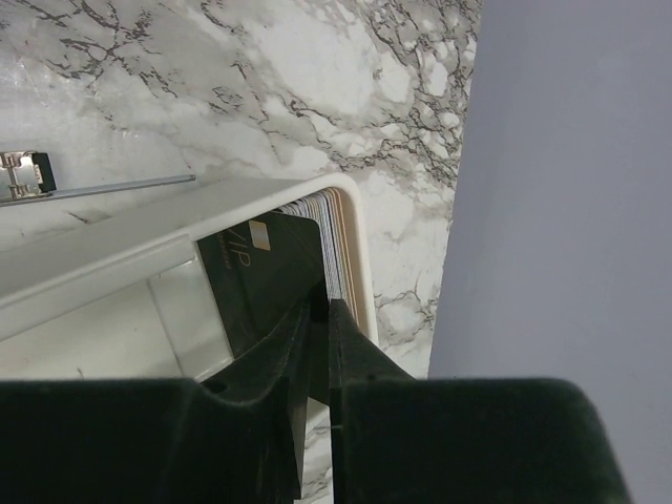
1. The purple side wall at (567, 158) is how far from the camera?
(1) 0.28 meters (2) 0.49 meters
(1)
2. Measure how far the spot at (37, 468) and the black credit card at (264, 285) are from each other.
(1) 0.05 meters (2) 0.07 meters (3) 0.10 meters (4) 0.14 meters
(4)
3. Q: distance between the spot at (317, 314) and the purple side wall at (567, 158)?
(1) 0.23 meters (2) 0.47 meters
(1)
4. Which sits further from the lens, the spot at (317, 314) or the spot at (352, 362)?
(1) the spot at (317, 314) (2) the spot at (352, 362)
(1)
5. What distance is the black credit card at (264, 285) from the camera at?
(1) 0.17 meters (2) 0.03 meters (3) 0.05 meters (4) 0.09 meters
(1)
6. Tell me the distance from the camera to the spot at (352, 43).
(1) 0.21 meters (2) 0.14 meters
(1)
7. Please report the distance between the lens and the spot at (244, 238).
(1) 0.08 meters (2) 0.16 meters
(2)
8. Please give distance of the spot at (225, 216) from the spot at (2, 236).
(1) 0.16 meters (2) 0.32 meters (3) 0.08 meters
(3)
